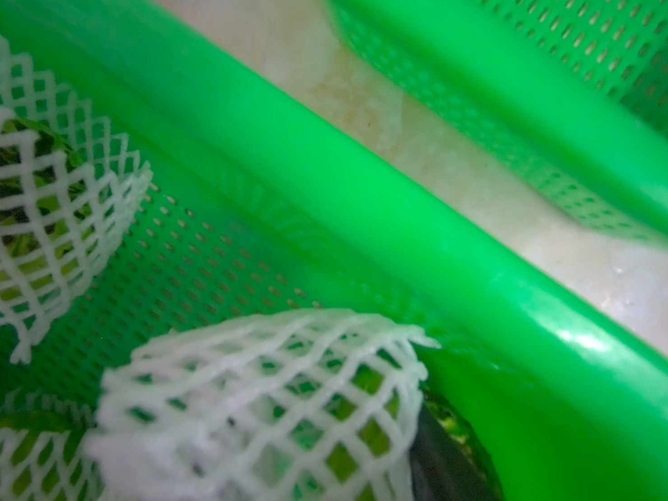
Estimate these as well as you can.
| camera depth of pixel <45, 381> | 16 cm. |
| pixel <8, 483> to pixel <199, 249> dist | 11 cm. |
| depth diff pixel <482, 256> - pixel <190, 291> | -9 cm. |
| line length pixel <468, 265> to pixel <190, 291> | 14 cm. |
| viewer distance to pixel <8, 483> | 11 cm. |
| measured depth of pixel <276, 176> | 7 cm. |
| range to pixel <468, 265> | 6 cm. |
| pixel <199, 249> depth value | 16 cm. |
